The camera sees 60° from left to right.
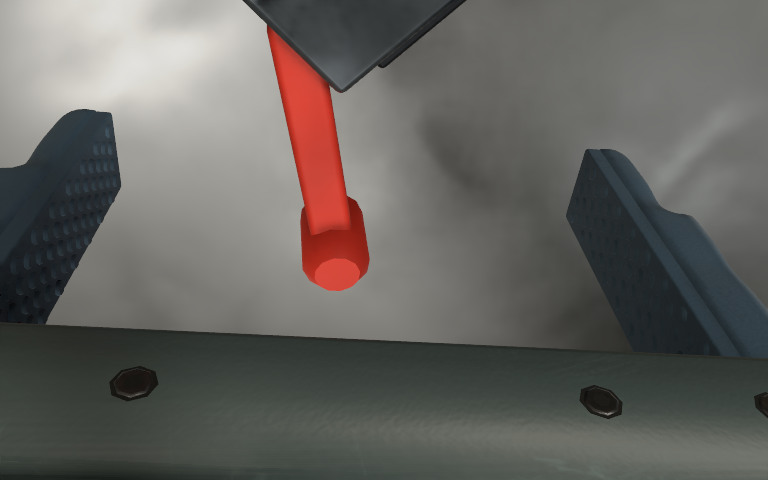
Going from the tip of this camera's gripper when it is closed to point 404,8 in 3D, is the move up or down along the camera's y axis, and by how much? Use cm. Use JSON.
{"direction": "up", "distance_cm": 2.9}

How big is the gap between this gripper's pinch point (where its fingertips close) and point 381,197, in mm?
154

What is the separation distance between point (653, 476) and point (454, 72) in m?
0.232

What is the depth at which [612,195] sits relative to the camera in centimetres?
14.6

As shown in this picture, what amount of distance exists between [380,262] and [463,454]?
0.279 metres

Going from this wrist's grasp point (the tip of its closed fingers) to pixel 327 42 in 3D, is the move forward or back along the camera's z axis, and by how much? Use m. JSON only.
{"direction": "back", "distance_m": 0.026}

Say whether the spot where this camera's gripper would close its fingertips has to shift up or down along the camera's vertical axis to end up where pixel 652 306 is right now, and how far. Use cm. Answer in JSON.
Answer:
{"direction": "down", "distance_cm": 3.0}

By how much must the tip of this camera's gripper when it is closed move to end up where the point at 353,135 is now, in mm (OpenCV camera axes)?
(-6, -28, 130)

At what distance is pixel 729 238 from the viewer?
365 millimetres

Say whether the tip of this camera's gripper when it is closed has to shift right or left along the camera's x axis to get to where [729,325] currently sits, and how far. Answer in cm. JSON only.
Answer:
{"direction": "right", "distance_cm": 6.3}

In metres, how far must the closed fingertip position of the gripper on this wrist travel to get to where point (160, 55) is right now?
0.135

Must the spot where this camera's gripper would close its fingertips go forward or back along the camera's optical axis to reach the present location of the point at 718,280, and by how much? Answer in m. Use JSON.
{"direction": "back", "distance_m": 0.044}

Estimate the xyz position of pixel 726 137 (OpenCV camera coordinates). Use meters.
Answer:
(0.163, -0.049, 0.319)

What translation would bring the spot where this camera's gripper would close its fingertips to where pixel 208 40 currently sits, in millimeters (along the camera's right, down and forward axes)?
(-60, -59, 94)

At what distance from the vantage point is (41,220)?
117 millimetres

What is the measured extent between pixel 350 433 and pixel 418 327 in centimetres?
31.7

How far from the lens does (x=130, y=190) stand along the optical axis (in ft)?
0.974

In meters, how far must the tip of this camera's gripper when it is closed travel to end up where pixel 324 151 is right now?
0.009

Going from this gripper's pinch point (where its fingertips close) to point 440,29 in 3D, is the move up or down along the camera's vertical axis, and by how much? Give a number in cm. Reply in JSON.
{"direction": "up", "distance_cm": 6.6}

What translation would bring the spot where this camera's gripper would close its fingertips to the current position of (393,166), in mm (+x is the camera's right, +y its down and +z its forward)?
(12, -16, 143)
